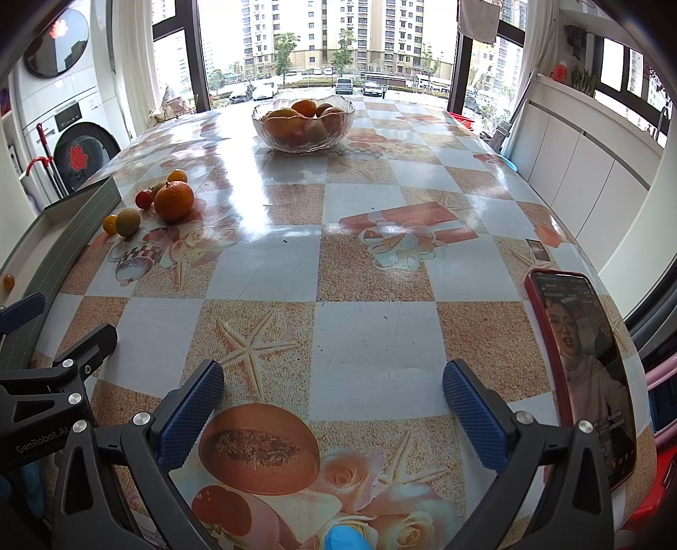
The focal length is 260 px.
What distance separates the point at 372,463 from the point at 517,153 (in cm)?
203.3

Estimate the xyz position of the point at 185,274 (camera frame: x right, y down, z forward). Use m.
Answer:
(-0.097, -0.010, 0.154)

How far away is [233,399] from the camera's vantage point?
0.346 ft

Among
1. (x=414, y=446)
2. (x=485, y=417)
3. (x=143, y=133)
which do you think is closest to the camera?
(x=485, y=417)

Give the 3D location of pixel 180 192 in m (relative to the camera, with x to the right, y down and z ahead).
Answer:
(-0.126, -0.081, 0.179)

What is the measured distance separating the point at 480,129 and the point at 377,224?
6.635 ft

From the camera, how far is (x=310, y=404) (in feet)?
0.35

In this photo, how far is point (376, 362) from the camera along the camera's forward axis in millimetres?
118

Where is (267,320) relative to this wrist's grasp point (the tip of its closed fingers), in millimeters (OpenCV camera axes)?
(-35, -20, 3)

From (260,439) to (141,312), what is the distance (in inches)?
4.37

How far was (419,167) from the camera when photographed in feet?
0.81

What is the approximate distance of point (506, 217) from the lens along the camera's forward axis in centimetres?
19.5

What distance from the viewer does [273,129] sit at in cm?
23.4

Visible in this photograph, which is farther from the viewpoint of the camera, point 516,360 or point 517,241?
point 517,241

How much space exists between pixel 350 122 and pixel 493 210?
18.4 cm

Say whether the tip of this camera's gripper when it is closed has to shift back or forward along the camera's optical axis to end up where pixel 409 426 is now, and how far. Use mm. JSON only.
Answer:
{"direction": "back", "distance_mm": 31}

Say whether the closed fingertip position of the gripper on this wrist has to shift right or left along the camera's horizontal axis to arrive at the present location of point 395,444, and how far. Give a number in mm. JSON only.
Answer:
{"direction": "right", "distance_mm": 26}

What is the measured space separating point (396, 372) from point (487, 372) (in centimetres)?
5.0

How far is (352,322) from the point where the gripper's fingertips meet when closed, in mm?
22

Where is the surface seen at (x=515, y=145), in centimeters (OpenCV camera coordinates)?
(129.9, -101.9, 128.9)

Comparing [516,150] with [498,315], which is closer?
[498,315]

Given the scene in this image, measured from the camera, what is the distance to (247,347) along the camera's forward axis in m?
0.12

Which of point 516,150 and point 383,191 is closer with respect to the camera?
point 383,191

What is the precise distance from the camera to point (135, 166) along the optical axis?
1.016ft

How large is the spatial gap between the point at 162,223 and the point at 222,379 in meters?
0.17

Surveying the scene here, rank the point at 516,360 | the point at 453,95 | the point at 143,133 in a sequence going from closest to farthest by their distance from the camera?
the point at 516,360
the point at 143,133
the point at 453,95

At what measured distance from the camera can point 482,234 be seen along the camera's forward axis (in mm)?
177
